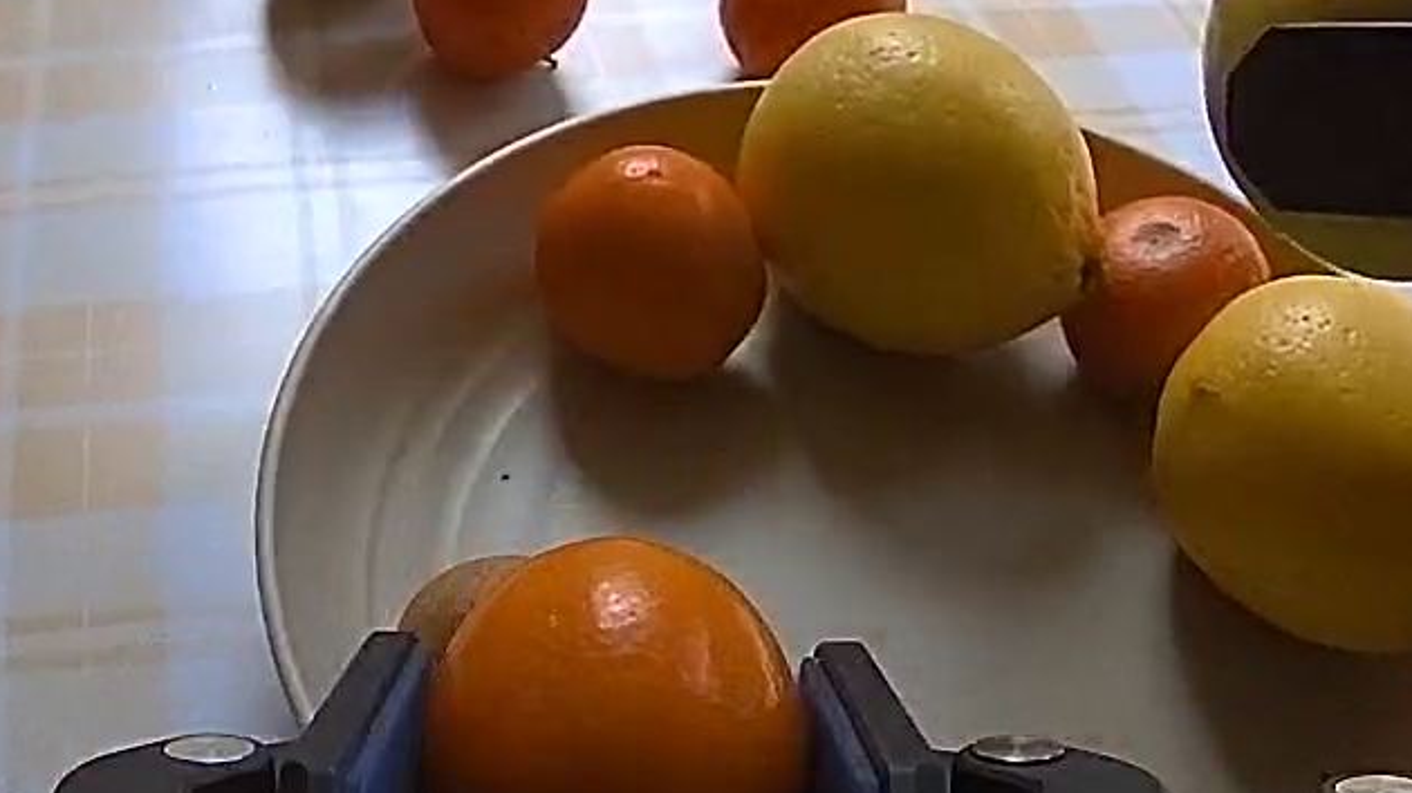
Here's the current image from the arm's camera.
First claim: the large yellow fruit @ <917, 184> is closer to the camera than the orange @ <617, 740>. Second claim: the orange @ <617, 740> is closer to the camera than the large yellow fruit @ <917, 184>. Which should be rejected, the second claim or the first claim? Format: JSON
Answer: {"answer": "the first claim"}
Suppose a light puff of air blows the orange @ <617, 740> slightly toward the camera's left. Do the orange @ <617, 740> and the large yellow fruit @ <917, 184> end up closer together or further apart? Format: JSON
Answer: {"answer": "further apart"}
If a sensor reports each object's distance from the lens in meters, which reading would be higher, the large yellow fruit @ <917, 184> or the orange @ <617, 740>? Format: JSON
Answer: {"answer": "the large yellow fruit"}
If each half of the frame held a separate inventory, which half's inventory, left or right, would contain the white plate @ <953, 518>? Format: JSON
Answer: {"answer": "right"}
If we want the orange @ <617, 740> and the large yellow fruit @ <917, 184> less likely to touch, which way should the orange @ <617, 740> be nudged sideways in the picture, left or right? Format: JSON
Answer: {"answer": "left"}
